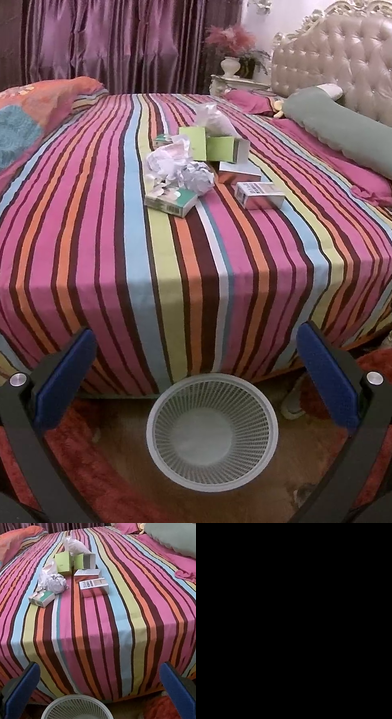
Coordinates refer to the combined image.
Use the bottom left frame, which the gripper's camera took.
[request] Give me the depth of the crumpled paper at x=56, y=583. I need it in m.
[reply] approx. 0.401 m
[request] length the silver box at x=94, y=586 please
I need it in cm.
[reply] approx. 7.8 cm
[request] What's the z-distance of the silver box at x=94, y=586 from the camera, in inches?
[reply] approx. 15.6 in
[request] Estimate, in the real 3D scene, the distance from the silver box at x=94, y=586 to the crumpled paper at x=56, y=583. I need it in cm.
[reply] approx. 11.2 cm
